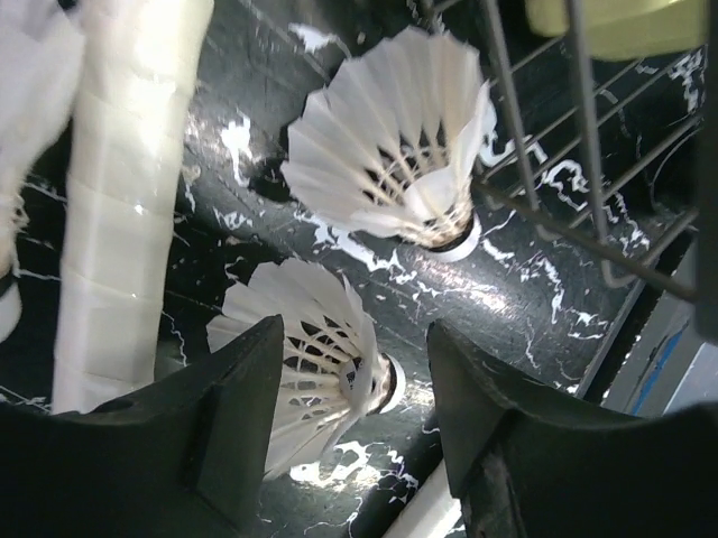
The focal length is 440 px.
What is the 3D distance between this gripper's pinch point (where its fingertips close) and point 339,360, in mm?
13

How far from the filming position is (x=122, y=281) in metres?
0.12

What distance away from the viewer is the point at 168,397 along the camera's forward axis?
8.0 cm

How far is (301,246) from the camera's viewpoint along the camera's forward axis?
16.4 cm

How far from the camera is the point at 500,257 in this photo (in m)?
0.22

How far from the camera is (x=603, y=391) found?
33.6 centimetres

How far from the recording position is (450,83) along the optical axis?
130mm

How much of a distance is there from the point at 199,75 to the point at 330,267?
8.0 cm

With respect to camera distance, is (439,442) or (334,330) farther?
(439,442)

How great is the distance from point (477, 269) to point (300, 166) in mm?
115

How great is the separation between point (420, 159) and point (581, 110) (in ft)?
0.22

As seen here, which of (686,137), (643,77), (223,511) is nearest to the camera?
(223,511)

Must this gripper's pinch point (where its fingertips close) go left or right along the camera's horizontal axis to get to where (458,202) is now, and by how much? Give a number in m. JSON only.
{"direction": "right", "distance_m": 0.034}

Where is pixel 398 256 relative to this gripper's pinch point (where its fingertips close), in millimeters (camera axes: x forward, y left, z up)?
(40, -18, 27)

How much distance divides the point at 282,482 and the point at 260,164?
0.14m

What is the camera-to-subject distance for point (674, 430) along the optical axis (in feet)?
0.13

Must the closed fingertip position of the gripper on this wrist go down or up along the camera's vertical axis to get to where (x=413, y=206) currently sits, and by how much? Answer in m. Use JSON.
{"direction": "up", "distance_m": 0.038}

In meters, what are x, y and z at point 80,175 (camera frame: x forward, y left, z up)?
(0.106, 0.069, 0.024)

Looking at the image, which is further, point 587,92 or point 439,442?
point 439,442

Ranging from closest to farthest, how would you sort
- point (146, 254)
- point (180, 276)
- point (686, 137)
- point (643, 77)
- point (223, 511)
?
point (223, 511)
point (146, 254)
point (180, 276)
point (643, 77)
point (686, 137)

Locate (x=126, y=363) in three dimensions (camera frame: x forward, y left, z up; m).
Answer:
(0.124, 0.067, -0.026)

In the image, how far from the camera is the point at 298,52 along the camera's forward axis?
0.14 m

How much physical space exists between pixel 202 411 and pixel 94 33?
0.285 ft

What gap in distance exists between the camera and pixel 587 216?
253 millimetres

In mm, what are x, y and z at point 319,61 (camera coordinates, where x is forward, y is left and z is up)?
(146, 14, 71)

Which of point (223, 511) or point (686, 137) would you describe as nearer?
point (223, 511)
